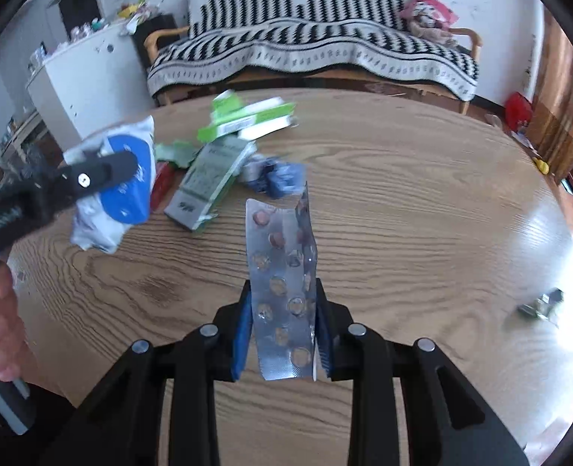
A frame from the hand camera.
Compute the norm of the vector from the folded blister pack at <282, 278> to the point at <222, 205>. 140 mm.
What's the distance to the folded blister pack at <282, 278> from the camera position? 98 mm.
Along the viewing direction, how far away is the point at <255, 37>? 707 mm.
Depth check: is the point at <317, 35> in front of the point at <174, 304> from the camera's point of view? No.
Let me know the depth of the point at <222, 205>. 215 mm.
What's the distance from my viewpoint to the point at <181, 299>? 167 mm.
What's the camera depth reading for the point at <357, 85>? 1295 mm.
Distance of the point at <388, 168> from the lens? 223 mm.
